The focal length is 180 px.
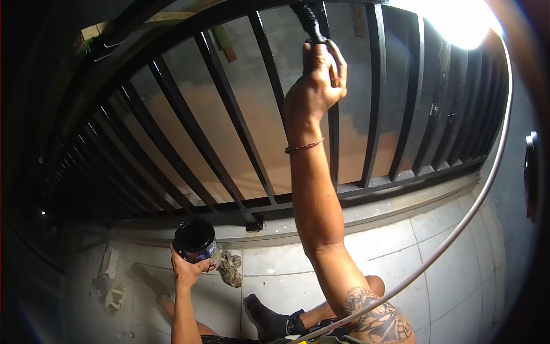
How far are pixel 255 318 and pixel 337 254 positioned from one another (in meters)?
0.54

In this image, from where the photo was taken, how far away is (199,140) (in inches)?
14.96

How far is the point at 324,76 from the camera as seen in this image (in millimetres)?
189

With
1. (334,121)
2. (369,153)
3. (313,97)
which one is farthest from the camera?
(369,153)

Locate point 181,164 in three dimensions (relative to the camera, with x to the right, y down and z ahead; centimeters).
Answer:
(-24.0, -3.5, 44.7)

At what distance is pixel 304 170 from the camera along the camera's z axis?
0.816 ft

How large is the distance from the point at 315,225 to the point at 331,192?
0.06m

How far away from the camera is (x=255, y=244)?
0.77 metres

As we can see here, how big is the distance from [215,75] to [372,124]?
0.35m

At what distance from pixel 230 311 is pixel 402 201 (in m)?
0.85

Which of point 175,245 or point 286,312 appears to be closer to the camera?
point 175,245

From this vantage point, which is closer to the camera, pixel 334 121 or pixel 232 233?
pixel 334 121

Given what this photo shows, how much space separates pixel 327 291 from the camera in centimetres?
22.0

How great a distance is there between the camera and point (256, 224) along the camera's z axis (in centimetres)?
65.9

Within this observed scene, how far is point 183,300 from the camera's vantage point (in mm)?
302

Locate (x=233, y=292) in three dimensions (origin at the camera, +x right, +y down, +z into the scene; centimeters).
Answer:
(-15.1, 50.7, 64.6)

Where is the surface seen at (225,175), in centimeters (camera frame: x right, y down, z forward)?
(-11.9, -0.3, 48.1)

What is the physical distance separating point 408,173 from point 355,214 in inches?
9.98

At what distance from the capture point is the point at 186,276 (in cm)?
32.9

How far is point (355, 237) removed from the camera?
2.179 ft

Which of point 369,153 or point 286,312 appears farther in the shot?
point 286,312

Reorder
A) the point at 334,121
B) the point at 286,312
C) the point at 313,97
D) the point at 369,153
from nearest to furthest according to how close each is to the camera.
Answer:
the point at 313,97 < the point at 334,121 < the point at 369,153 < the point at 286,312

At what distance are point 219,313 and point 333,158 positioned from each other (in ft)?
2.54
